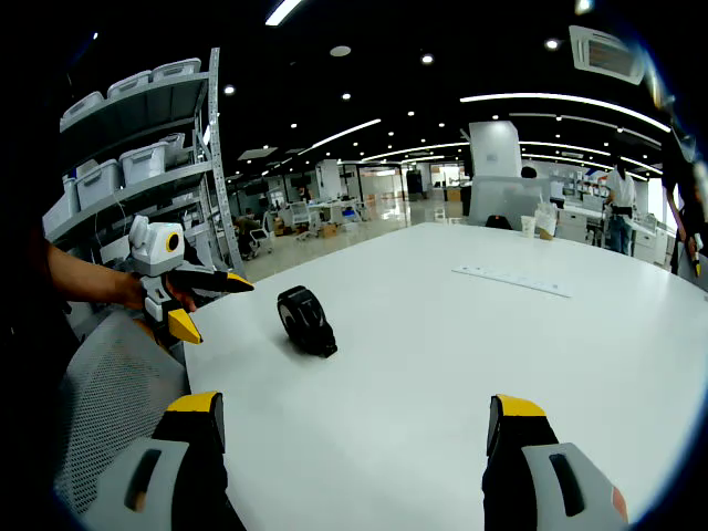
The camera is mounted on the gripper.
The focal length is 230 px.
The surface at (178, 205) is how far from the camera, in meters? Around 1.642m.
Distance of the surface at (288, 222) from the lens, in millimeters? 4977mm.
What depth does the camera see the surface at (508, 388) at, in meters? About 0.203m.
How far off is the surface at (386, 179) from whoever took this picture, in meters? Maybe 4.878m.
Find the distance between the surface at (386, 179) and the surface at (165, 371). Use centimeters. Roughly 531.8cm in a straight line.
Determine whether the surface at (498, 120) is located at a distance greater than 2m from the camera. yes
